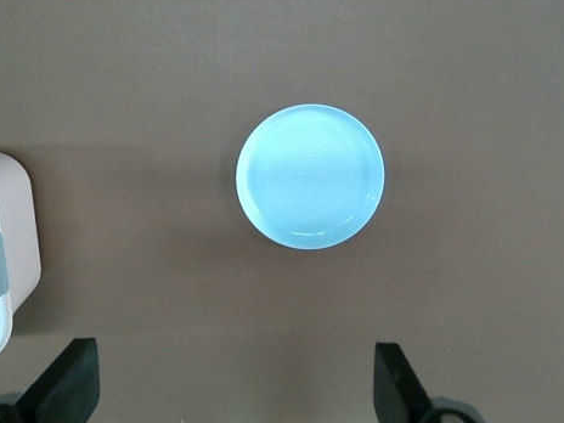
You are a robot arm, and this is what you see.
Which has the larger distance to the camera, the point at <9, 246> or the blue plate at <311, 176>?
the blue plate at <311, 176>
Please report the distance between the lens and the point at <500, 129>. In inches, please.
Estimated at 23 inches.
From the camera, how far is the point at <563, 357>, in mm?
The depth is 688 millimeters.
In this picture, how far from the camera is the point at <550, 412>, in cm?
Looks like 71 centimeters.
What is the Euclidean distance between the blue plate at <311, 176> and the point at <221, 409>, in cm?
Around 36 centimeters, point to point.
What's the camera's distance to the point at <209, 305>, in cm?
Roughly 65 centimeters from the viewpoint.
